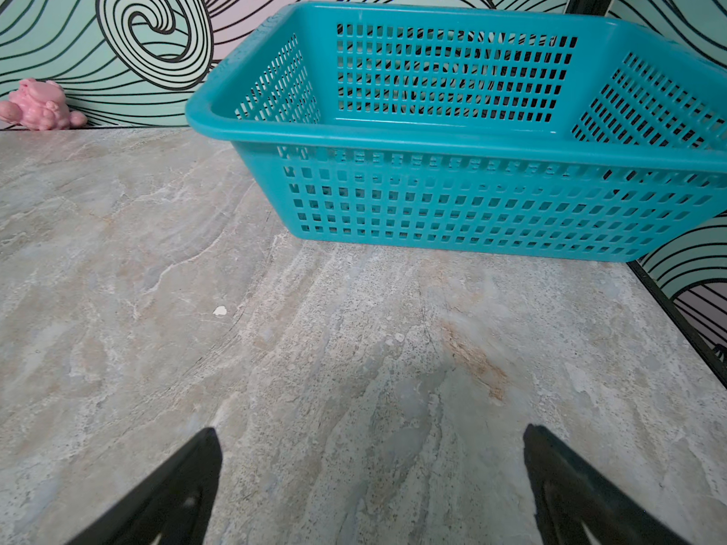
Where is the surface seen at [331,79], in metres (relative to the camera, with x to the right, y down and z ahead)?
(-0.035, -0.203, 0.343)

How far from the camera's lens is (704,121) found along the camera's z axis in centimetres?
21.0

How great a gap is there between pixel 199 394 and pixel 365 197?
0.149m

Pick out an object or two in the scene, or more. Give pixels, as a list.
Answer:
- teal mesh basket [488, 141]

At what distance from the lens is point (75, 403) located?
175mm

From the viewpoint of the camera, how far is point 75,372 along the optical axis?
0.186 metres

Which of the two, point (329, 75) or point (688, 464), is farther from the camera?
point (329, 75)

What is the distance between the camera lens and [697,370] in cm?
19.0

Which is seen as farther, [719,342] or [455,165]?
[719,342]

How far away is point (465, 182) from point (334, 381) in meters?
0.136

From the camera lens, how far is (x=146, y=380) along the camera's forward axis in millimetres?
183

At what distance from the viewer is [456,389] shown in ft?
0.593

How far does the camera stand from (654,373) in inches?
7.43

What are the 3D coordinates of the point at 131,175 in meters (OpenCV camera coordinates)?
(-0.229, -0.090, 0.307)

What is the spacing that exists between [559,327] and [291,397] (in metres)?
0.180

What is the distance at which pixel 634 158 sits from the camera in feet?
0.468

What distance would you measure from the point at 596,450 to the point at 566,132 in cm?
32.5

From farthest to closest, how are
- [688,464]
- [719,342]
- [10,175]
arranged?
[10,175] > [719,342] > [688,464]
